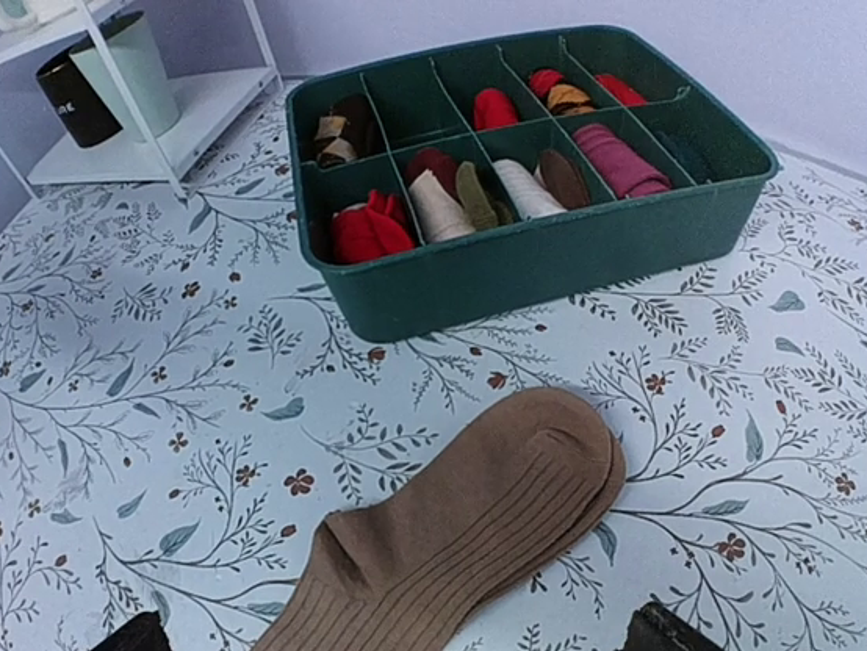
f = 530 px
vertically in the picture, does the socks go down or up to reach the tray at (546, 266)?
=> up
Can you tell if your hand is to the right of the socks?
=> no
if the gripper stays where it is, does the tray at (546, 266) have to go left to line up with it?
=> yes
